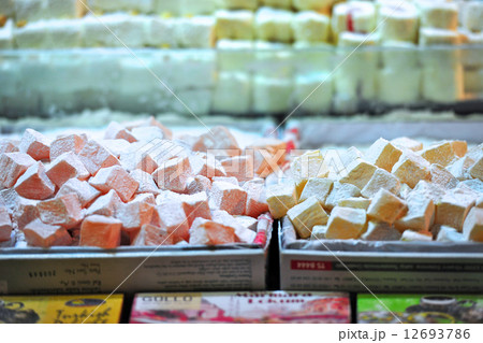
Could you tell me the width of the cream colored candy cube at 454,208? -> Around 2.5 cm across.
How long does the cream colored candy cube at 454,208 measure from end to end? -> 3.7 cm end to end.
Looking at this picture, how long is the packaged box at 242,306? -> Around 16.6 cm, longest side.
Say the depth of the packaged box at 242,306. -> I'd estimate 58.1 cm.
